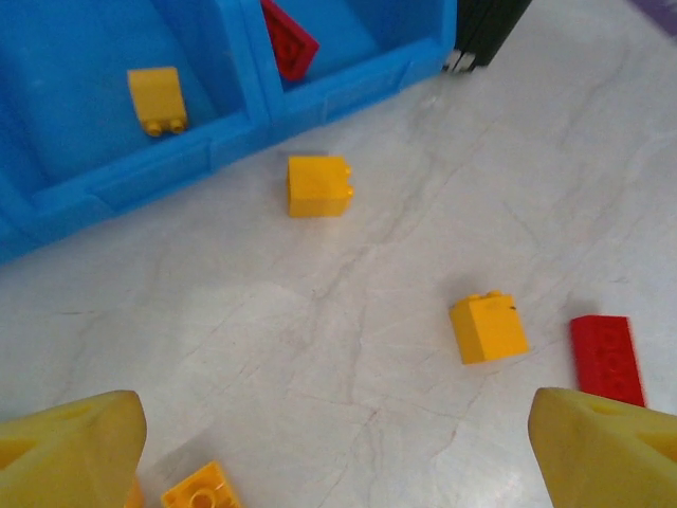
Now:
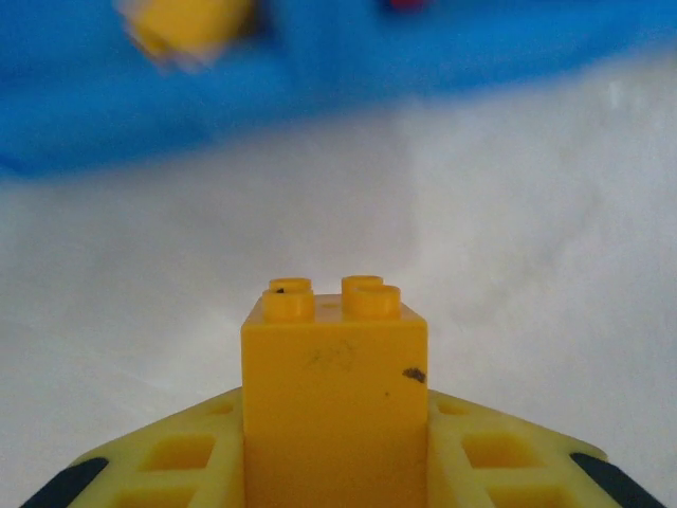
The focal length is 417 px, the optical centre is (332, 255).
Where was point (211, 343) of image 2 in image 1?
[236, 290]
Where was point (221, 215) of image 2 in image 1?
[222, 217]
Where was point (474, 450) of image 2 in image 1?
on the gripper
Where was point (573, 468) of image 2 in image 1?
on the gripper
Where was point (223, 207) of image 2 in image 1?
[222, 213]
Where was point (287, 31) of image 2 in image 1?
[244, 102]
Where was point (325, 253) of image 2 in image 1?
[289, 223]
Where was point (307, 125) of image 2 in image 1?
[258, 157]
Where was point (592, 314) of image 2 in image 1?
[451, 220]
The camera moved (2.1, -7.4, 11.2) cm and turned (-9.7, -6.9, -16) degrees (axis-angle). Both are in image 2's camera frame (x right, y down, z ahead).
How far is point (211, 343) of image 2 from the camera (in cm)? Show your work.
In image 1: (236, 290)
Lens distortion: small
With the camera's turn undone = (236, 290) rotated by (9.7, 6.9, 16) degrees = (291, 200)
Parallax in y = 200 - 343 = -143 px
Pixels from centre = 200 - 255 = -55 px
Depth = (focal length · move down - pixels from centre · move ahead) / parallax = (417 · (-7.4) - (-55) · 11.2) / (-143) = (-3085.8 - (-616)) / (-143) = -2469.8 / (-143) = 17.3 cm
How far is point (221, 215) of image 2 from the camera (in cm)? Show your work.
In image 1: (222, 217)
Lens distortion: small
With the camera's turn undone = (222, 217) rotated by (9.7, 6.9, 16) degrees = (296, 124)
Parallax in y = 124 - 215 = -91 px
Pixels from centre = 124 - 255 = -131 px
Depth = (focal length · move down - pixels from centre · move ahead) / parallax = (417 · (-7.4) - (-131) · 11.2) / (-91) = (-3085.8 - (-1467.2)) / (-91) = -1618.6 / (-91) = 17.8 cm
